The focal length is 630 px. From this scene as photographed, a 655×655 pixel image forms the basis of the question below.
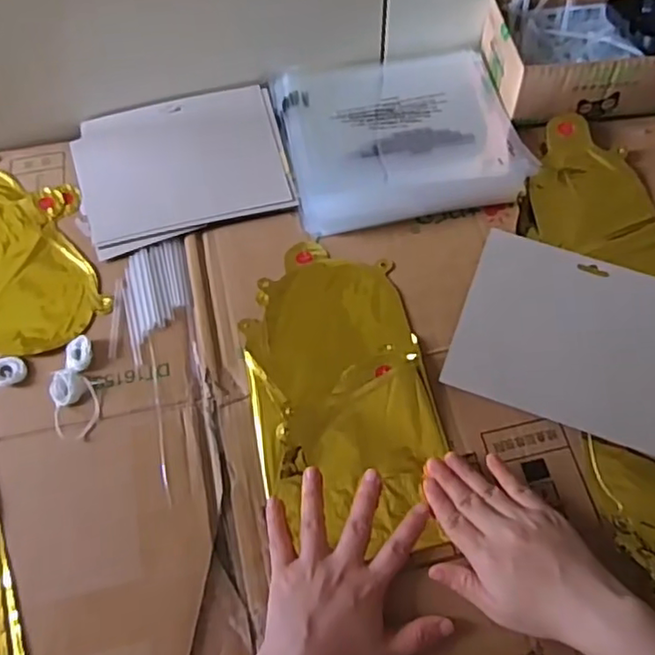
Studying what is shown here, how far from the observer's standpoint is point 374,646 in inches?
16.43

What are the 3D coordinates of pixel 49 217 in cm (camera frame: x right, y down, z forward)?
(-27.7, -10.9, 62.4)

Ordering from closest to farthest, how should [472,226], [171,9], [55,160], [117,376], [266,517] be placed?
[266,517], [117,376], [472,226], [55,160], [171,9]

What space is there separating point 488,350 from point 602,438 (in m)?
0.113

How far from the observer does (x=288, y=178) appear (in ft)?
2.058

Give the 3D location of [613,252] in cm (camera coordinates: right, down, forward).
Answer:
(26.3, -6.9, 57.8)

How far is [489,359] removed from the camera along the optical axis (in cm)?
53.3

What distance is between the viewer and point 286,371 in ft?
1.748

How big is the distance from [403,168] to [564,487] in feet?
1.061

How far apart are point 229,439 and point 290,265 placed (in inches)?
6.80

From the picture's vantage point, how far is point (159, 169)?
65.3 cm

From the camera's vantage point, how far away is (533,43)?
25.99 inches

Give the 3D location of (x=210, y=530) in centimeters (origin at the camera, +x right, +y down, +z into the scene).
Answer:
(-9.0, 15.6, 48.2)

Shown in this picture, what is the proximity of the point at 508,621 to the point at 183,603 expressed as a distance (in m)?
0.231

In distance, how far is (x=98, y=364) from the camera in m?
0.543

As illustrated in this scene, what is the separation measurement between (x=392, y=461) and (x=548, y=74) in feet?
1.306

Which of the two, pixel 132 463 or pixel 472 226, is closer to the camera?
pixel 132 463

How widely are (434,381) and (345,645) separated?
212mm

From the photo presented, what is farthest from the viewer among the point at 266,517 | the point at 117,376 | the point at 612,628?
the point at 117,376

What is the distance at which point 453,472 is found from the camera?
1.595 feet

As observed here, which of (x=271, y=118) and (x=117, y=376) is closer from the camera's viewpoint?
(x=117, y=376)

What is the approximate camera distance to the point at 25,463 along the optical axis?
19.97 inches
